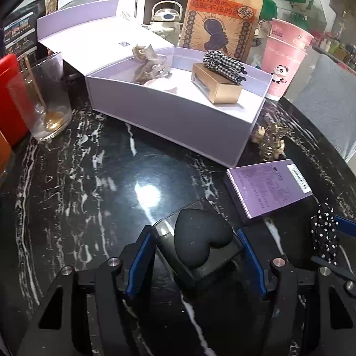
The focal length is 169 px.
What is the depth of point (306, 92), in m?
0.606
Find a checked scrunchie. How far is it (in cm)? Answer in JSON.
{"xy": [222, 63], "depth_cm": 20.2}
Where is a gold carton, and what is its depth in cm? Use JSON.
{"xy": [217, 84], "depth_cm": 20.4}
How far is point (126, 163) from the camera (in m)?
0.158
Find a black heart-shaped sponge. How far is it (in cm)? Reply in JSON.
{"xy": [203, 243], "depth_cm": 8.5}
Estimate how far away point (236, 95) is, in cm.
22.6
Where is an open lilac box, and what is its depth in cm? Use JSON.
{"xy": [173, 115], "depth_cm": 15.4}
